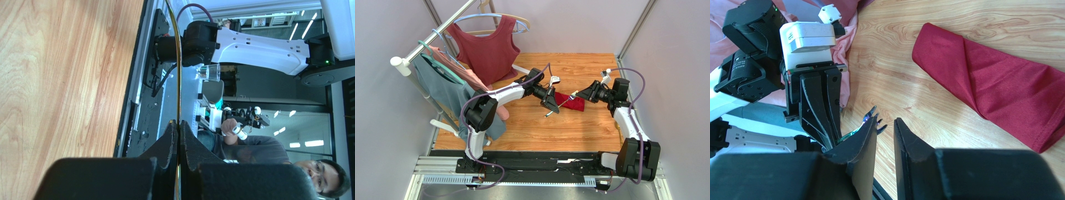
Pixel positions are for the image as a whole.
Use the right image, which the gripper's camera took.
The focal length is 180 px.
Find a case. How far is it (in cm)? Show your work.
Location: (997, 83)
Opposite edges: (974, 110), (1010, 54)
Span in pixels = √((1010 - 974)² + (110 - 54)²) = 67 px
Real span ≈ 8.4 cm
Distance = focal length · real span / span in pixels = 180 · 8.4 / 67 = 22.6 cm
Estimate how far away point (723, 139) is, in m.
0.417
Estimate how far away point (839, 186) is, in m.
0.045
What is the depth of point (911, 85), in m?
0.382
